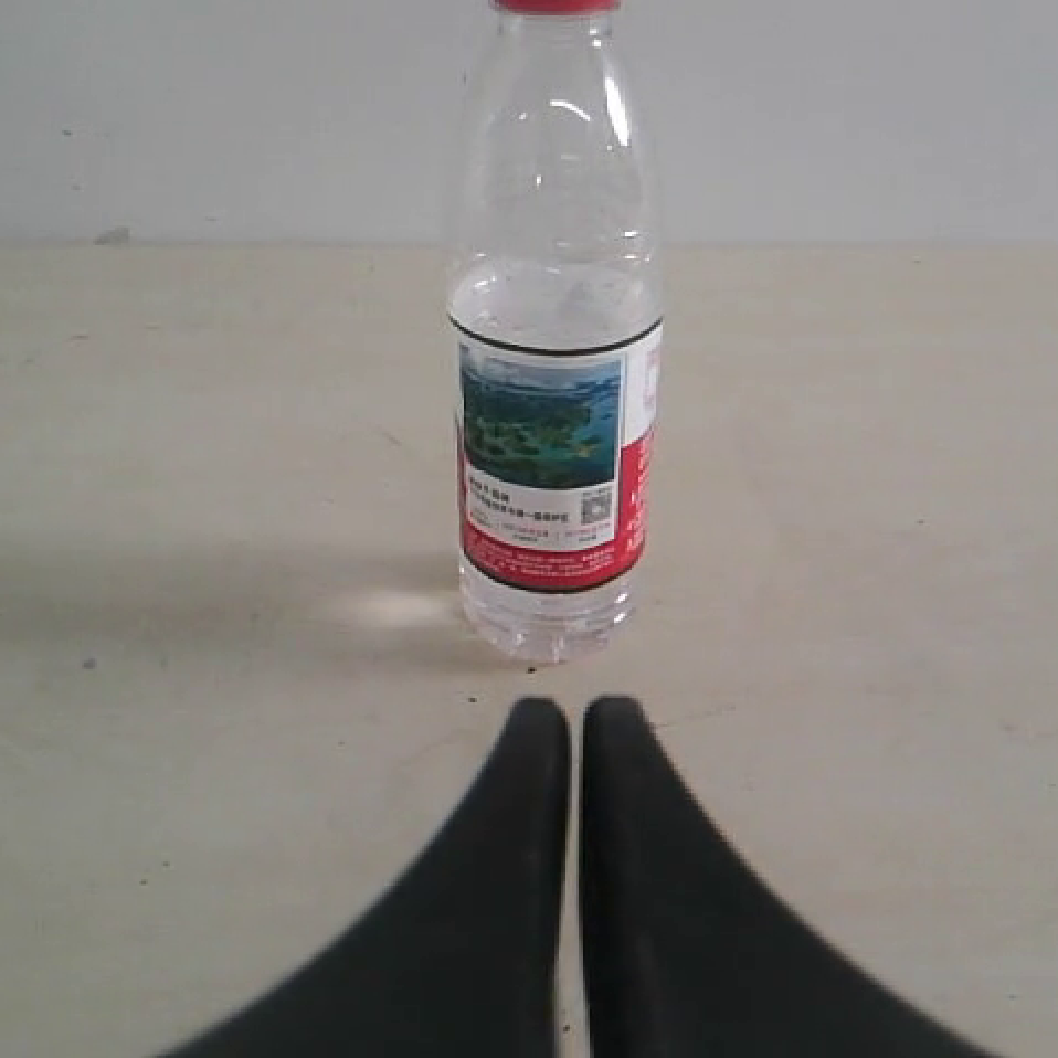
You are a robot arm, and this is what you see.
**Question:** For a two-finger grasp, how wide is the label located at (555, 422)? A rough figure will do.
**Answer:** 6cm

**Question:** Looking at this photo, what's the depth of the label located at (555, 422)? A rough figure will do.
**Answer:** 32cm

